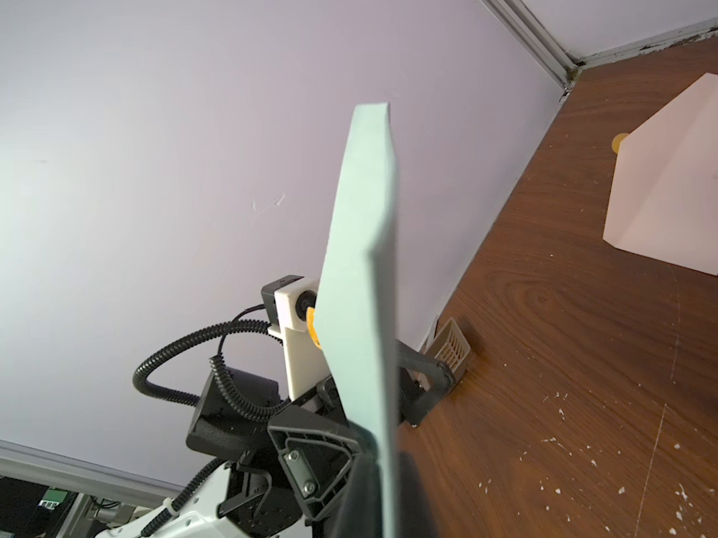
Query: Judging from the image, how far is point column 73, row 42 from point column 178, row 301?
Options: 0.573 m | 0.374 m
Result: 0.374 m
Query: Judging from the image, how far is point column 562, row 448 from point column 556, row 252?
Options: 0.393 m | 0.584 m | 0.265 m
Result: 0.265 m
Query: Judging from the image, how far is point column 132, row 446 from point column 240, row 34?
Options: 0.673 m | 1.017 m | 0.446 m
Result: 0.673 m
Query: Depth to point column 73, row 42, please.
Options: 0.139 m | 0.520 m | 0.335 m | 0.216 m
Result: 0.520 m
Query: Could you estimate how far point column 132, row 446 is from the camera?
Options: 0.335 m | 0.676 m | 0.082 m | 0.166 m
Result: 0.676 m
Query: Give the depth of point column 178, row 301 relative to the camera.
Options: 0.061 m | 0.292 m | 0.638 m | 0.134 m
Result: 0.638 m
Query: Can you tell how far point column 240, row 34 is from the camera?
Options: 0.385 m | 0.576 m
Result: 0.576 m
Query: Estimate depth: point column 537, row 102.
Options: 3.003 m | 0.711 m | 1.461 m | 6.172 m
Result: 0.711 m
